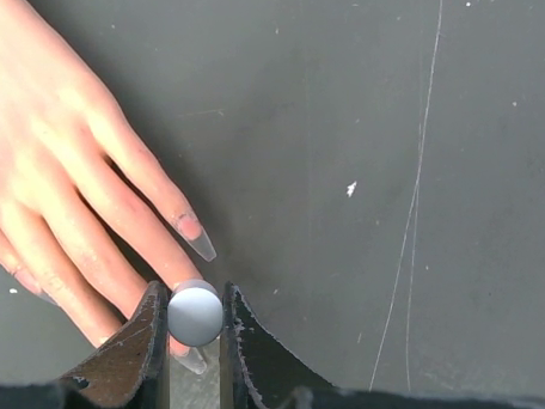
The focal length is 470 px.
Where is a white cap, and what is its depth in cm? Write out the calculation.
Position in the image: (195, 310)
Endpoints: (167, 313), (221, 313)
Apparent size = 221 − 167 = 54 px
Real size ≈ 1.4 cm
Depth = focal length × real size ÷ apparent size = 470 × 1.4 ÷ 54 = 12.2 cm
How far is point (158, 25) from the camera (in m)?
0.222
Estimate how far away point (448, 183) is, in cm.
18.3
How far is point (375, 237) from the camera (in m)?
0.187
